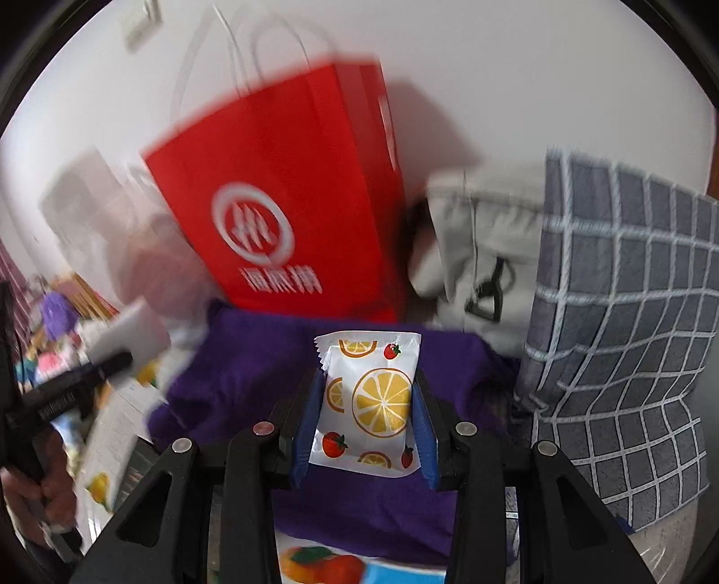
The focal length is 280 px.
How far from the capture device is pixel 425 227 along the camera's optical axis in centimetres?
25.9

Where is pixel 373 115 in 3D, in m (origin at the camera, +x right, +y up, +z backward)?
(0.006, 0.150, -0.180)

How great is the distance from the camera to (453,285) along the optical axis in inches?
9.66

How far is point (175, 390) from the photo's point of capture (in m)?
0.264

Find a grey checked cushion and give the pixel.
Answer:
[629,324]

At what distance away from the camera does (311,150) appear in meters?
0.169

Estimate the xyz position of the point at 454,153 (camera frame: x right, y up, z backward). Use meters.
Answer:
(0.094, 0.162, -0.251)

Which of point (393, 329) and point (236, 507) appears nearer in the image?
point (236, 507)

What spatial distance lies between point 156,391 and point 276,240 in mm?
311

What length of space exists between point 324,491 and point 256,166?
0.905 ft

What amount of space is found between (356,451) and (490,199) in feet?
0.591

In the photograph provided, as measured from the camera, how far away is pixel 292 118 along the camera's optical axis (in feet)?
0.501

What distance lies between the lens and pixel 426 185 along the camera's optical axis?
21.0 cm

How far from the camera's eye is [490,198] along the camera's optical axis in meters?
0.174

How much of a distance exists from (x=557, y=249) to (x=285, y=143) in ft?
0.623

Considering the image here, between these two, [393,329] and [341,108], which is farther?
[393,329]

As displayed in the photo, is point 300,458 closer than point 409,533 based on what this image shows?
Yes

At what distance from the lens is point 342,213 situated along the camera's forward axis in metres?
0.203

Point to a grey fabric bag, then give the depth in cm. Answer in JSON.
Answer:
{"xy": [485, 252], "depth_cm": 20.5}
